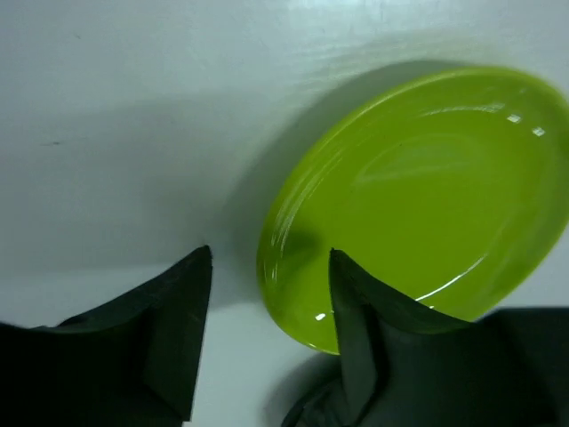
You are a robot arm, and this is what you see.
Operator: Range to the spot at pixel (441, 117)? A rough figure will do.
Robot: About 13 cm
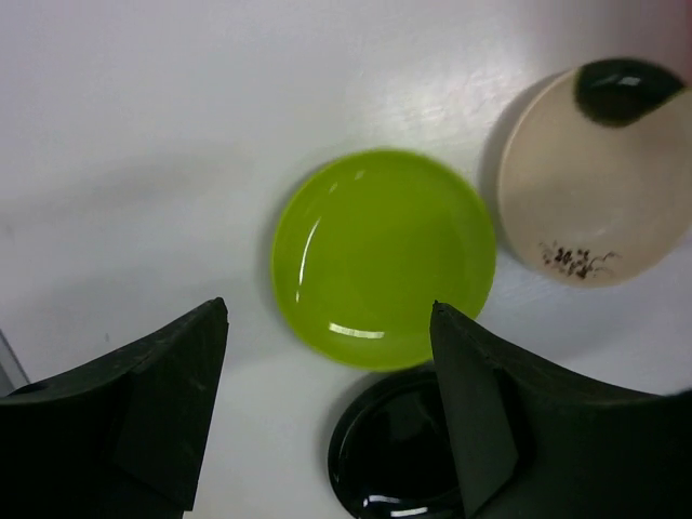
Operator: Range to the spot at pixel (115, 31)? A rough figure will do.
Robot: About 25 cm
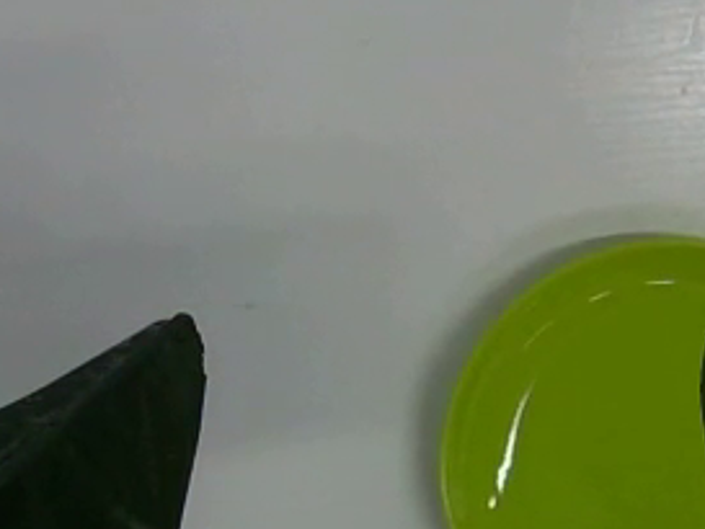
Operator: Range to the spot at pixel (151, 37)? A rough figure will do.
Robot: About 33 cm
